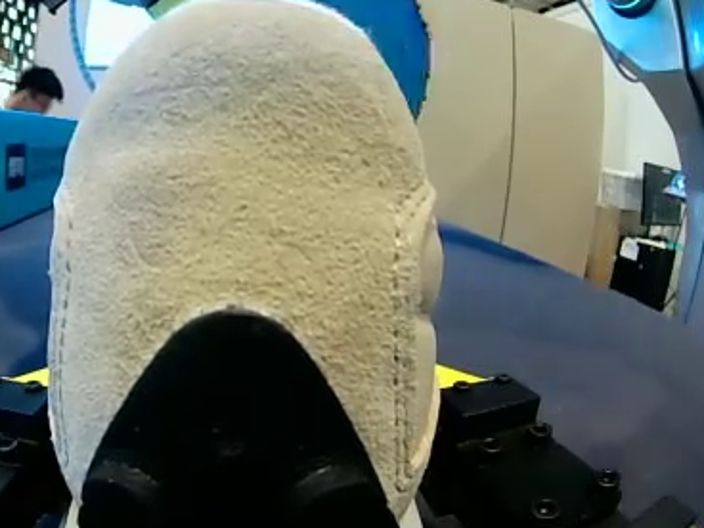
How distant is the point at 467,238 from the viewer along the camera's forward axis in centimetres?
55.7

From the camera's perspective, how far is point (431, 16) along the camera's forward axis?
2.013 meters

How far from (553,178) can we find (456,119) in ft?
2.812

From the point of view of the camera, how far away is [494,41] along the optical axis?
2.136 metres

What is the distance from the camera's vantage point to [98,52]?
1.272 meters

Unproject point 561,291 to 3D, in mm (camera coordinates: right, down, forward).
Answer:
(205, 33, 356)

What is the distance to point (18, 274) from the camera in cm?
23.2

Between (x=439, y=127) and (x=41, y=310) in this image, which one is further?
(x=439, y=127)

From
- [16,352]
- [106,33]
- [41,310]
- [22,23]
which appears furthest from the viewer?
[22,23]

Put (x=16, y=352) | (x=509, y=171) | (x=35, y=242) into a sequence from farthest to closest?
(x=509, y=171) → (x=35, y=242) → (x=16, y=352)

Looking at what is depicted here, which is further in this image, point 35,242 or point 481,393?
point 35,242

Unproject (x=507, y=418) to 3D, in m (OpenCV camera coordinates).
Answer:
(0.034, 0.032, 0.076)

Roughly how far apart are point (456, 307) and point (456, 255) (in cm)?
16.4

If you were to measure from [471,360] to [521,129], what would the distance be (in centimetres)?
249.9

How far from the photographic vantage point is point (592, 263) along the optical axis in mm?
2678

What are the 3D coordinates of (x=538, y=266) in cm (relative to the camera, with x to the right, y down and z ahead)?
(21.8, 1.0, 43.6)

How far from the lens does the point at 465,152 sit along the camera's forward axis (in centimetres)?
228.3

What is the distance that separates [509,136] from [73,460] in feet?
8.623

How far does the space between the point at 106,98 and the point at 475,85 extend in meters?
2.494

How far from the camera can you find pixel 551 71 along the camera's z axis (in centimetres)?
226.7

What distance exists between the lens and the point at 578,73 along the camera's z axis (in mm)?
2302

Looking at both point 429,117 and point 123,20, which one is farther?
point 429,117

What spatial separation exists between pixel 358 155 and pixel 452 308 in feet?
0.843
